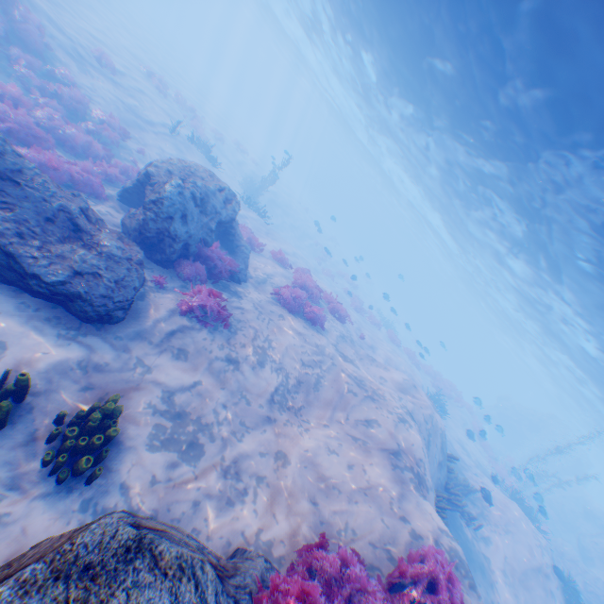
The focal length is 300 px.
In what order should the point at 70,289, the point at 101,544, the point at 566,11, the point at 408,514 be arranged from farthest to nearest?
1. the point at 566,11
2. the point at 408,514
3. the point at 70,289
4. the point at 101,544

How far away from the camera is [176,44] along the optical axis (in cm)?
4869

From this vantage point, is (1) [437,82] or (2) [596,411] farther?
(2) [596,411]

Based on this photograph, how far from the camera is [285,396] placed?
330 inches

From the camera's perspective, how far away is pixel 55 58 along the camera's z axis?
13656mm

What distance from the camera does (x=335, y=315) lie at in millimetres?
16406

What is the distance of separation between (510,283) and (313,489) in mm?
30124

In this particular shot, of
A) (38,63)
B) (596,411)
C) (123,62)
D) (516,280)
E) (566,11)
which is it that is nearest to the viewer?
(566,11)

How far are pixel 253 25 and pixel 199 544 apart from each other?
86279 millimetres

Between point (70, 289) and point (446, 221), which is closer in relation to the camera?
point (70, 289)

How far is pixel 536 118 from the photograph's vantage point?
11.2 meters

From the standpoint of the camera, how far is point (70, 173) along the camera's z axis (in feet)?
29.8

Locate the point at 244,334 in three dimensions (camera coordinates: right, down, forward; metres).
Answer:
(-1.64, 0.94, 8.70)

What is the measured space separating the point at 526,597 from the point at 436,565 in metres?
13.2

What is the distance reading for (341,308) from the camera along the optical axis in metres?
16.4

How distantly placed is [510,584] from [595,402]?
28.2 m

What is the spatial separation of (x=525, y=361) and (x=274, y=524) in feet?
204

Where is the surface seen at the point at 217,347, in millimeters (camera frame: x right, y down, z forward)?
(-2145, 1162, 7668)

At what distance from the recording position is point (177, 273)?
29.0ft

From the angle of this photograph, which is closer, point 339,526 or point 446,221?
point 339,526

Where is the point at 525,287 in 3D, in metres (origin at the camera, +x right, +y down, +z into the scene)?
(18.78, -1.23, 25.41)

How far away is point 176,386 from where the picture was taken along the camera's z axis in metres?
6.38

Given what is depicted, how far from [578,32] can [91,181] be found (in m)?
14.2
